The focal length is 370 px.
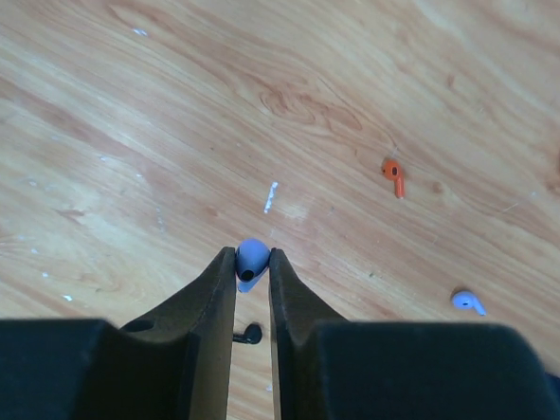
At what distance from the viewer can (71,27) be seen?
262 millimetres

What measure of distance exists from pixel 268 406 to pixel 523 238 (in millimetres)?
265

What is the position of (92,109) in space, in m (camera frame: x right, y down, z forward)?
(-0.142, -0.076, 0.273)

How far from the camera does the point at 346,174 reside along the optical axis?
0.296 meters

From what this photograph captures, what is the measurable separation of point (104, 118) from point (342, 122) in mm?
182

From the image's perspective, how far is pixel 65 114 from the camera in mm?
272

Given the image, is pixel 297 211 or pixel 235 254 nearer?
pixel 235 254

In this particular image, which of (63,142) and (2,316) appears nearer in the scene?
(63,142)

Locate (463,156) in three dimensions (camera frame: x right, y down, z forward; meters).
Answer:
(0.148, -0.043, 0.299)

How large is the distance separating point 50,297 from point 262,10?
28.3 cm

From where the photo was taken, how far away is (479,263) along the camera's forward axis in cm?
31.7

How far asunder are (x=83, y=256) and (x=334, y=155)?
0.713 feet

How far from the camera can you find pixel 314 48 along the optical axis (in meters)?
0.276

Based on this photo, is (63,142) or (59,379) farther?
(63,142)

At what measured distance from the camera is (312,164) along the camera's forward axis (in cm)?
29.2

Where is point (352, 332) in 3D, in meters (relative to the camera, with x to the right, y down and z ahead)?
(0.007, 0.011, 0.034)

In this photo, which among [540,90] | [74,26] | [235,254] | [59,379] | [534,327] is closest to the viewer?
[59,379]

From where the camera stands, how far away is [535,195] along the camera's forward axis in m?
0.310

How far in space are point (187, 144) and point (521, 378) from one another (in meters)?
0.275

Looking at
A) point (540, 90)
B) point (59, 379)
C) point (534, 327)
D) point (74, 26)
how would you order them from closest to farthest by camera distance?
point (59, 379), point (74, 26), point (540, 90), point (534, 327)

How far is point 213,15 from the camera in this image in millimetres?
267

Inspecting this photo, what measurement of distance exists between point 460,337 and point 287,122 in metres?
0.263

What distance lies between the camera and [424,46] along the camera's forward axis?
28.2cm
